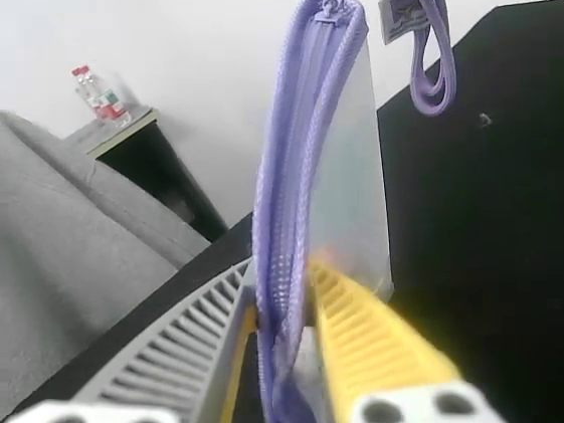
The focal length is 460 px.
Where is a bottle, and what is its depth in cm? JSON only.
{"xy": [95, 91], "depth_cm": 149.5}
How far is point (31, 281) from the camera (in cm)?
52.3
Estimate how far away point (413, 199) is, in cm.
43.1
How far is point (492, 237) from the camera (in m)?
0.343
